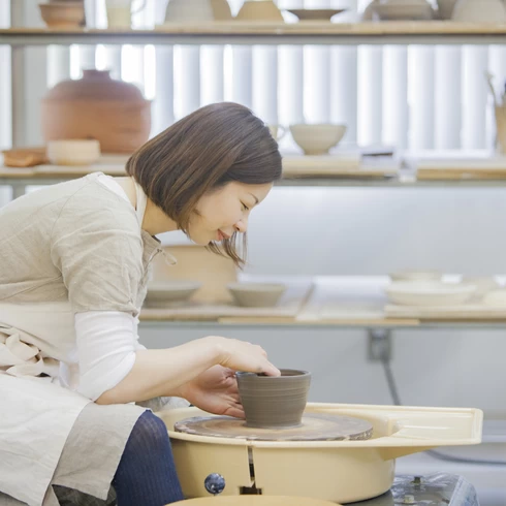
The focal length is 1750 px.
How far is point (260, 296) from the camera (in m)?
4.91
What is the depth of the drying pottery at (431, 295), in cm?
478.5
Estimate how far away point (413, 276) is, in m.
5.12
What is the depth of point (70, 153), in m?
4.95
